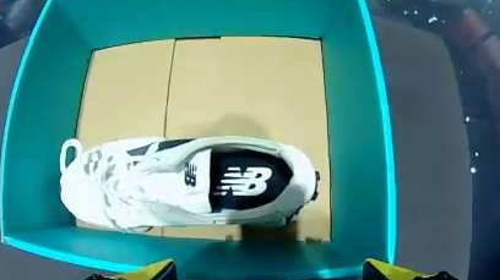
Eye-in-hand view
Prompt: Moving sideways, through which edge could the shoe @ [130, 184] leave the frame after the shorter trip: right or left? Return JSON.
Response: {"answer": "left"}

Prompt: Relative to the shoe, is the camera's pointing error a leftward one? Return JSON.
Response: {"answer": "no"}

